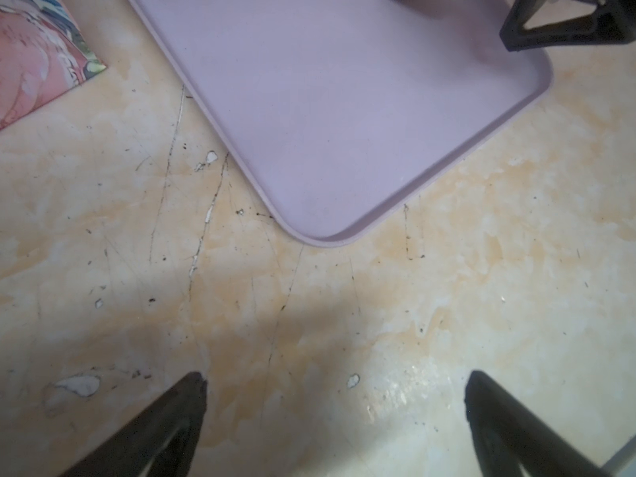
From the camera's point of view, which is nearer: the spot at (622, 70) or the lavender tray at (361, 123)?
lavender tray at (361, 123)
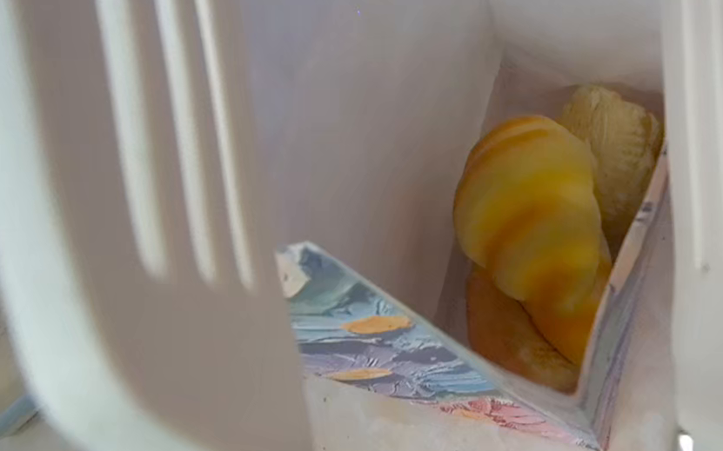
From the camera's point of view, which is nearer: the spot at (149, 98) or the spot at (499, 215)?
spot at (149, 98)
